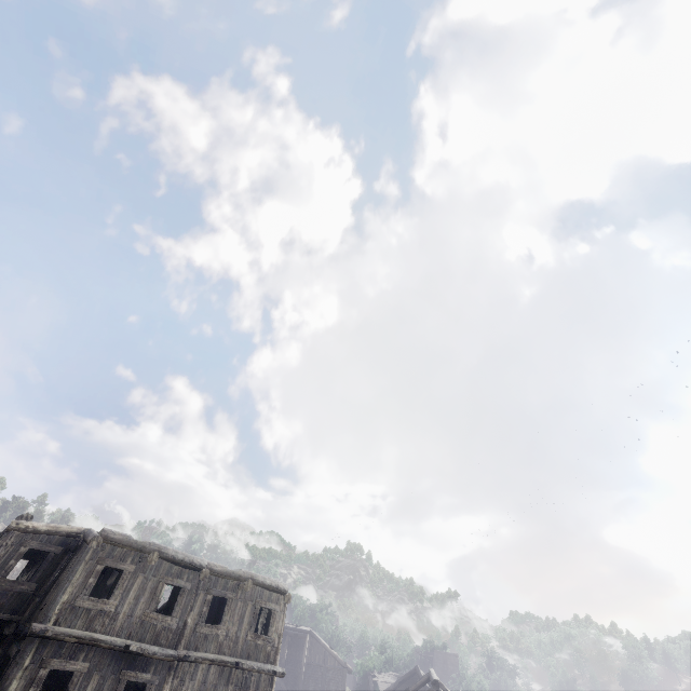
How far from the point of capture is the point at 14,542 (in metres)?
12.7

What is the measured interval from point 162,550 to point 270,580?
17.5ft

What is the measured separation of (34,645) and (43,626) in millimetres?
433

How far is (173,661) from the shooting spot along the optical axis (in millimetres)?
12516

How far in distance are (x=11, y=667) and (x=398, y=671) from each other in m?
59.2

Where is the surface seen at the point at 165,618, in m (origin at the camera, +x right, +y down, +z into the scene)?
(-6.73, 10.21, 12.94)

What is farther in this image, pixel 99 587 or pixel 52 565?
pixel 99 587

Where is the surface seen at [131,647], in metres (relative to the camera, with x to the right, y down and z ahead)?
(-7.13, 10.04, 11.50)

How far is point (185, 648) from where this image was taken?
42.7ft

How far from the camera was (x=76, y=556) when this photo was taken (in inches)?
506

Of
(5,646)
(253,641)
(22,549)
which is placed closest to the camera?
(5,646)

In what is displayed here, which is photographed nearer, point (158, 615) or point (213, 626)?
point (158, 615)

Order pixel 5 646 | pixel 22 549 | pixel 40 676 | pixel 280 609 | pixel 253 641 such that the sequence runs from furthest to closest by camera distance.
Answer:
pixel 280 609 > pixel 253 641 > pixel 22 549 > pixel 5 646 > pixel 40 676

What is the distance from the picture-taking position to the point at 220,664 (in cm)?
1344

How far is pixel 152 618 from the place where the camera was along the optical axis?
41.6 ft

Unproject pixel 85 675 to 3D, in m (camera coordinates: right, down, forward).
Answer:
(-8.23, 10.45, 10.95)

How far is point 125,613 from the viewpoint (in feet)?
40.3

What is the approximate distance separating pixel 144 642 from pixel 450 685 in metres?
66.9

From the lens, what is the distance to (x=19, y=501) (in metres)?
69.5

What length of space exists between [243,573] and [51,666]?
263 inches

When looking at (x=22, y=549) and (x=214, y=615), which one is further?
(x=214, y=615)

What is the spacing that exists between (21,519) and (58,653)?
16.9 ft

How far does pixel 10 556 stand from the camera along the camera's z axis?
1250 cm
